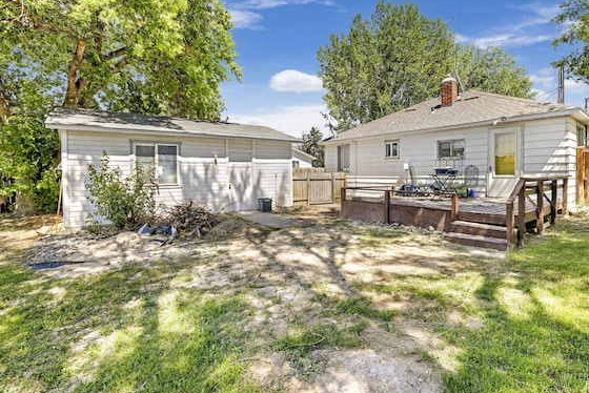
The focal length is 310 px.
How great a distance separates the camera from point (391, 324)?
305cm

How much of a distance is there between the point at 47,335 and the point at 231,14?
1215cm

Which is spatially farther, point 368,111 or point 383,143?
point 368,111

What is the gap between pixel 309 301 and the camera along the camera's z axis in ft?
12.0

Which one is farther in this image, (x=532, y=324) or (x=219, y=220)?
(x=219, y=220)

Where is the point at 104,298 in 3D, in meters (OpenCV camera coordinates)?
(-2.34, 1.26, 3.94)

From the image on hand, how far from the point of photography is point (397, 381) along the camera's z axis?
222 cm

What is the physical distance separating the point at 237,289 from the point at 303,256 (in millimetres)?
1683

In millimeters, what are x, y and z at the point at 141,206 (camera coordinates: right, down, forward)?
(-3851, 239, 7953)

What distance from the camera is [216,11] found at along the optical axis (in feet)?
35.8

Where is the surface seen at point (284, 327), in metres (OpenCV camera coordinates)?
(-0.09, 1.26, 3.06)

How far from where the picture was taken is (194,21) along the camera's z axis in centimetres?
1004

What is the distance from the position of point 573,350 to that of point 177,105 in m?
14.5

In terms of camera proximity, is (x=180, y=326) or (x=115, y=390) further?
(x=180, y=326)

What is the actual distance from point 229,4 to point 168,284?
39.0 feet

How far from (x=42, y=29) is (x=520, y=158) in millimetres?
13987

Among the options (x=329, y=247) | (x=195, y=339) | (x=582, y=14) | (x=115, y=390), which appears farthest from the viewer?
(x=582, y=14)

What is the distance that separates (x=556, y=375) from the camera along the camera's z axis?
86.5 inches

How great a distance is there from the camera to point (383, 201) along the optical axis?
8.64 m

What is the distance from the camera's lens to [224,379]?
91.7 inches

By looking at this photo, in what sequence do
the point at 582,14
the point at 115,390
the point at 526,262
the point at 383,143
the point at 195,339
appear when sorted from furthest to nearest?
the point at 383,143, the point at 582,14, the point at 526,262, the point at 195,339, the point at 115,390

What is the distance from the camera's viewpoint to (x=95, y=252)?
6.24 meters

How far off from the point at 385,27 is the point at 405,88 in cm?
460
